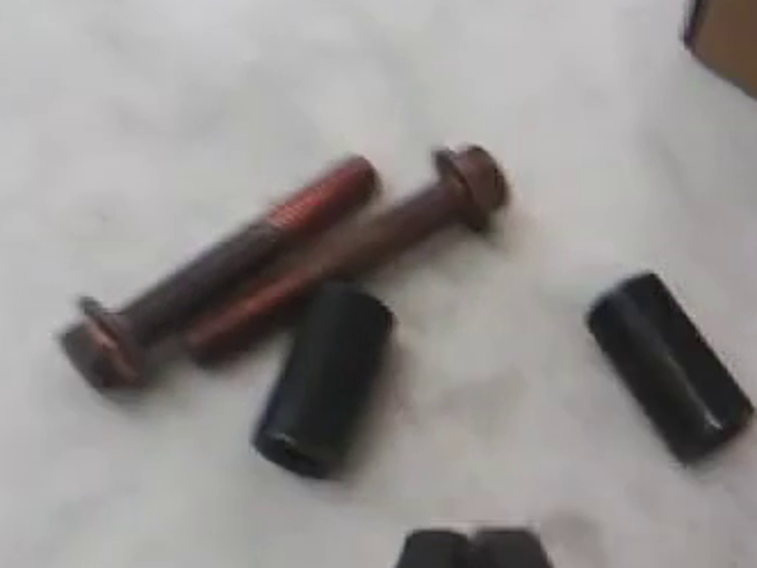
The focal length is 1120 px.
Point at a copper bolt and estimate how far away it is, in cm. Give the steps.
Position in the image: (470, 190)
Opposite edges: (220, 360), (496, 165)
Apparent span = √((496 - 220)² + (360 - 165)²) = 338 px
Actual span ≈ 6.9 cm
Depth = focal length · actual span / apparent span = 1120 · 6.9 / 338 = 22.9 cm
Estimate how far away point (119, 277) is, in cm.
23.5
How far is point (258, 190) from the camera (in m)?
0.247
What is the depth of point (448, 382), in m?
0.228
